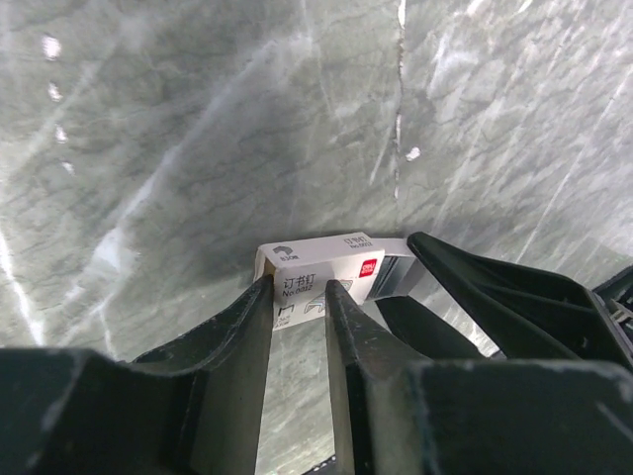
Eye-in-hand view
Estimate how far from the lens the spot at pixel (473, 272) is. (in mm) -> 172 mm
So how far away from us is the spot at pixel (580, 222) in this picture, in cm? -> 29.3 cm
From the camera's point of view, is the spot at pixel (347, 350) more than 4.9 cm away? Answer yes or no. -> yes
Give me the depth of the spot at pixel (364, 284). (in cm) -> 17.3 cm
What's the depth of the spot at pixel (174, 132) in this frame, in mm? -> 112 mm
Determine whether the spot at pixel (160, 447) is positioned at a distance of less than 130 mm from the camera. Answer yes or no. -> yes
